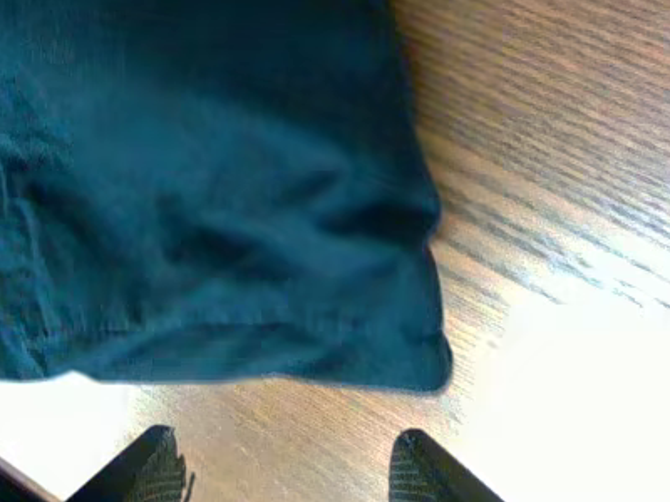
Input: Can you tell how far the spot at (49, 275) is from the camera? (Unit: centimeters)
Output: Depth: 18.9 centimetres.
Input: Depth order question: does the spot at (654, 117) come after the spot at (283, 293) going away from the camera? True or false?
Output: false
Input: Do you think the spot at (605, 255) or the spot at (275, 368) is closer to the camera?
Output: The spot at (605, 255) is nearer the lens.
